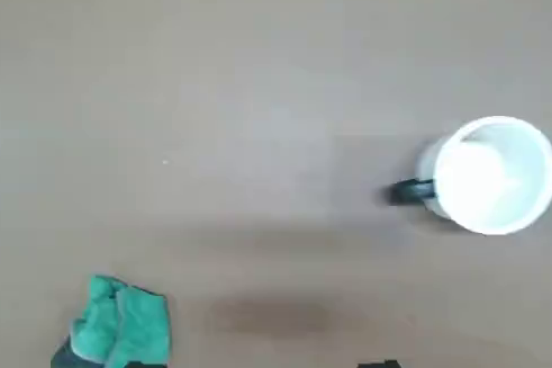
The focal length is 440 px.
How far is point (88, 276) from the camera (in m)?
0.463
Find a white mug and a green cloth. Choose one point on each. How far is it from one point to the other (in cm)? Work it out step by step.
White mug: at (494, 176), depth: about 40.8 cm
Green cloth: at (114, 330), depth: about 43.9 cm
Difference across the image: about 40.1 cm
Depth difference = 43.9 - 40.8 = 3.1 cm
Total distance = sqrt(difference across the image^2 + depth difference^2) = sqrt(40.1^2 + 3.1^2) = 40.2 cm
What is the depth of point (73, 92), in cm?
44.0
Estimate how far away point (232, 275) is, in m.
0.460
